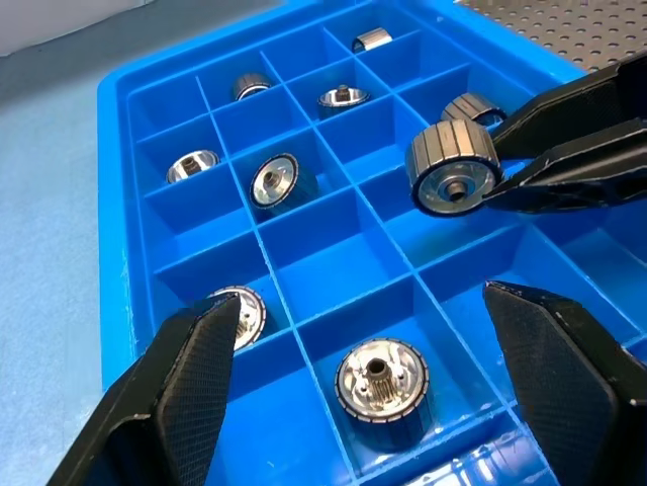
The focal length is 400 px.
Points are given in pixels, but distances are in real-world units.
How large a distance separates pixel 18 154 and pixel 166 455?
1.550 feet

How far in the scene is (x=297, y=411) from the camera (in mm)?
177

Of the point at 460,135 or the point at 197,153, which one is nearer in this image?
the point at 460,135

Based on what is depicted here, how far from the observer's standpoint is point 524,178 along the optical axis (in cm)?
14.2

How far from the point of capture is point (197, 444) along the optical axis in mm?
74

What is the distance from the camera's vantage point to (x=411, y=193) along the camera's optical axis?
16.5 centimetres

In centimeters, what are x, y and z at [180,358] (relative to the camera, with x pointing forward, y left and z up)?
(7.1, 2.5, -2.0)

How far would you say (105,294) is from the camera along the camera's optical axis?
16.6 centimetres

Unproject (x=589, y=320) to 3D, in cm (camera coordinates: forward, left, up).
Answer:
(7.4, -5.1, -1.4)

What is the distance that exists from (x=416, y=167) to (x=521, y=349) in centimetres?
9.2

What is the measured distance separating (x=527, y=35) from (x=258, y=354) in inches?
12.77

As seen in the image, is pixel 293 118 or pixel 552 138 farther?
pixel 293 118

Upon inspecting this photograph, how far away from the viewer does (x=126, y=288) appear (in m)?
0.16

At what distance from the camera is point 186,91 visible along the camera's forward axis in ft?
0.96

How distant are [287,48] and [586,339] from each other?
0.958 feet

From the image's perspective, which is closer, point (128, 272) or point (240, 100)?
point (128, 272)

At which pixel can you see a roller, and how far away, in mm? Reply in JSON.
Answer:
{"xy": [382, 381], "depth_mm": 146}

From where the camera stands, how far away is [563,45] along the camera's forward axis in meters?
0.30
